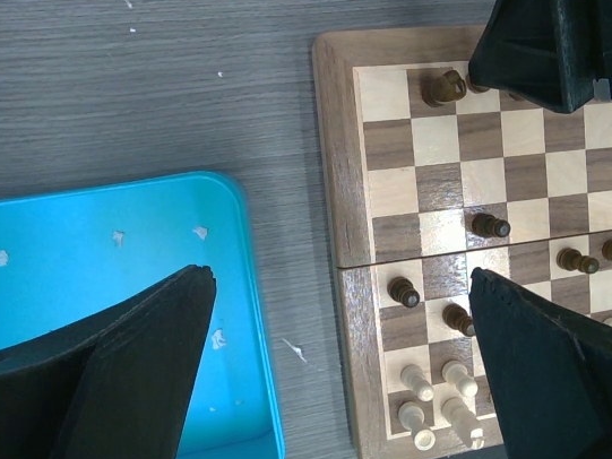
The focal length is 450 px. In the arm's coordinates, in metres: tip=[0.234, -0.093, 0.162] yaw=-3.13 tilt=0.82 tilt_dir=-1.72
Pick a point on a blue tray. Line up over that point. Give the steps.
Blue tray: at (86, 248)
Where the gripper would land: (303, 234)
Error right in the picture: about -0.133 m
Error up in the picture: about -0.005 m
Picture right, in the arm's axes = (cos(yaw), sin(yaw)) = (cos(-3.13), sin(-3.13)) = (-1.000, -0.012)
Picture up, in the arm's axes = (-sin(yaw), cos(yaw)) = (0.012, -1.000)
Move = error right * picture right + error up * picture up = -0.133 * (-1.000, -0.012) + (-0.005) * (0.012, -1.000) = (0.133, 0.007) m
New position = tip + move = (0.234, -0.093) + (0.133, 0.007) = (0.367, -0.086) m
Distance to move = sqrt(0.133^2 + 0.007^2) = 0.133 m
Lined up to begin with (within 0.02 m)? 0.133 >= 0.02, so no
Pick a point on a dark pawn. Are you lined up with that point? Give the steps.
Dark pawn: at (401, 289)
Where the gripper would land: (303, 234)
Error right in the picture: about 0.058 m
Error up in the picture: about -0.033 m
Picture right, in the arm's axes = (cos(yaw), sin(yaw)) = (cos(-3.13), sin(-3.13)) = (-1.000, -0.012)
Picture up, in the arm's axes = (-sin(yaw), cos(yaw)) = (0.012, -1.000)
Move = error right * picture right + error up * picture up = 0.058 * (-1.000, -0.012) + (-0.033) * (0.012, -1.000) = (-0.058, 0.032) m
New position = tip + move = (0.234, -0.093) + (-0.058, 0.032) = (0.176, -0.061) m
Distance to move = sqrt((-0.058)^2 + 0.032^2) = 0.066 m
Lined up (within 0.02 m)? 0.066 >= 0.02, so no
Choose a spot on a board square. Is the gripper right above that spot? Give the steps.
Board square: at (479, 129)
Where the gripper would land: (303, 234)
Error right in the picture: about 0.110 m
Error up in the picture: about 0.069 m
Picture right, in the arm's axes = (cos(yaw), sin(yaw)) = (cos(-3.13), sin(-3.13)) = (-1.000, -0.012)
Picture up, in the arm's axes = (-sin(yaw), cos(yaw)) = (0.012, -1.000)
Move = error right * picture right + error up * picture up = 0.110 * (-1.000, -0.012) + 0.069 * (0.012, -1.000) = (-0.109, -0.070) m
New position = tip + move = (0.234, -0.093) + (-0.109, -0.070) = (0.125, -0.163) m
Distance to move = sqrt((-0.109)^2 + (-0.070)^2) = 0.130 m
Lined up (within 0.02 m)? 0.130 >= 0.02, so no
